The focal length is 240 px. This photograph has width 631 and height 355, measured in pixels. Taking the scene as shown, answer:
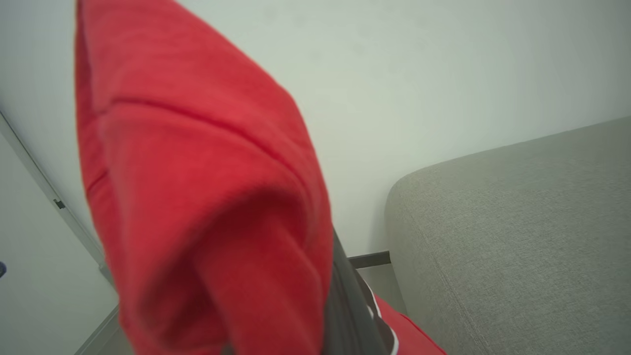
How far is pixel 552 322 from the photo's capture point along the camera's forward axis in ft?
0.652

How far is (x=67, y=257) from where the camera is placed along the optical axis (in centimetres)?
75.3

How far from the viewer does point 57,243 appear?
731mm

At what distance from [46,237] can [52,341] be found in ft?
1.030

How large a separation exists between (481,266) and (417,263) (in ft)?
0.317

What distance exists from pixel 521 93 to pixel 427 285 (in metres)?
0.478

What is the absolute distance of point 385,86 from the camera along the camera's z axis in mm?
530

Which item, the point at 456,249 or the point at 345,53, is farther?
the point at 345,53

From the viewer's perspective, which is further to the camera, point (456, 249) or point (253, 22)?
point (253, 22)

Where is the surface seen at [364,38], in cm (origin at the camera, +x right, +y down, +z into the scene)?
(9.9, -32.7, 49.3)

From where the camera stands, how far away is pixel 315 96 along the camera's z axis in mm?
558

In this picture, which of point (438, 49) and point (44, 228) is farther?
point (44, 228)

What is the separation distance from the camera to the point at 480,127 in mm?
541

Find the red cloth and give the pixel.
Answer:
(196, 197)

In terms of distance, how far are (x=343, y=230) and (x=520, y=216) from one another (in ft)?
1.521

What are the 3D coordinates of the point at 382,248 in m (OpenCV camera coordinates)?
(0.202, 0.156, 0.737)

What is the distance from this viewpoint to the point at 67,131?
0.658 metres

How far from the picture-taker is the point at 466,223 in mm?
333
